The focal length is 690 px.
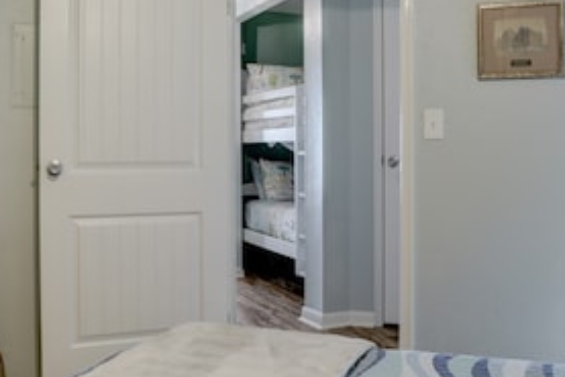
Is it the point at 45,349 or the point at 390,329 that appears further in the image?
the point at 390,329

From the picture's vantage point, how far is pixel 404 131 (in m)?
2.87

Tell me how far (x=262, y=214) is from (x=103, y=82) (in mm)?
2977

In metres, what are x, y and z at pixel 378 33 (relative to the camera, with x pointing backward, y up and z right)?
(-4.17, 0.96, 0.59)

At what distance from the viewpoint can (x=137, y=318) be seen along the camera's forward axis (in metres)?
3.04

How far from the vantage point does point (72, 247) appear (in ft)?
9.55

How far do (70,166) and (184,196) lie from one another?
51 centimetres

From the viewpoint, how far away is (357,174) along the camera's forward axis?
4.22 m

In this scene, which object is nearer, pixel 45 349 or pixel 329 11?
pixel 45 349

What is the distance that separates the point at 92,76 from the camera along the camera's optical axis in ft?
9.51

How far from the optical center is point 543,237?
271 centimetres

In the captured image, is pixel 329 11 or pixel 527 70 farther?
pixel 329 11

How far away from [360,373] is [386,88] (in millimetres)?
2874

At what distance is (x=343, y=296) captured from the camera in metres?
4.24

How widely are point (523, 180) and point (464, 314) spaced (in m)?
0.60

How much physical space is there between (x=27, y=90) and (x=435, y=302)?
1.95 metres

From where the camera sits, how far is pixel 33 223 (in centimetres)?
298

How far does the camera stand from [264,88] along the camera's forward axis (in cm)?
585

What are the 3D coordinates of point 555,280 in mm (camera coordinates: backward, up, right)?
(-2710, -354, 1070)

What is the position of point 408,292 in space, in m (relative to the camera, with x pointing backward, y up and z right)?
(-2.90, -0.43, 0.53)

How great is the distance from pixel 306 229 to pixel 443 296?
1.59 meters
